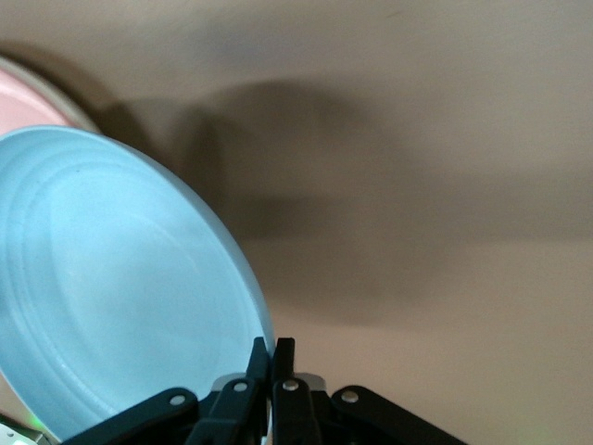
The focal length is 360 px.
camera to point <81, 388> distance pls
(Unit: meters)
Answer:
Roughly 0.225 meters
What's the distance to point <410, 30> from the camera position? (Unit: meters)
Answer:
Roughly 0.182 meters
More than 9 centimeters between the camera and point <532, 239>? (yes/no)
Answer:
Yes
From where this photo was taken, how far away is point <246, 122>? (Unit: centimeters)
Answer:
Roughly 23.2 centimeters
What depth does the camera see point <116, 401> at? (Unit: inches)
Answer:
Roughly 8.7 inches
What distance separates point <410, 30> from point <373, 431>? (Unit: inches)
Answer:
Roughly 7.1 inches
